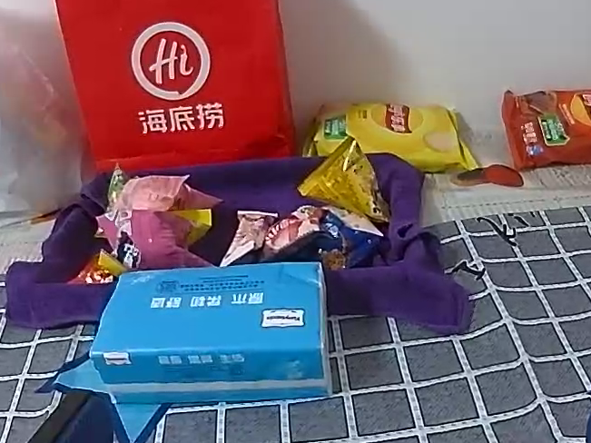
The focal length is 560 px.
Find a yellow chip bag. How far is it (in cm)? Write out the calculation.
Pixel: (422, 136)
Edge pixels: (311, 132), (462, 140)
Size in pixels = sqrt((462 - 311)^2 + (140 - 132)^2) = 151 px
Actual size ≈ 16.9 cm
Depth = focal length * actual size / size in pixels = 560 * 16.9 / 151 = 62.7 cm
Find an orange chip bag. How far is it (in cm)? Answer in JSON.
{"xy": [554, 123], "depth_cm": 62.7}
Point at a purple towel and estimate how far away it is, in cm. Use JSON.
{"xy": [408, 283], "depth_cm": 41.7}
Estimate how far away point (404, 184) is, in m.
0.535
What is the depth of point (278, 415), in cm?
35.6
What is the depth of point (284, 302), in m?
0.362
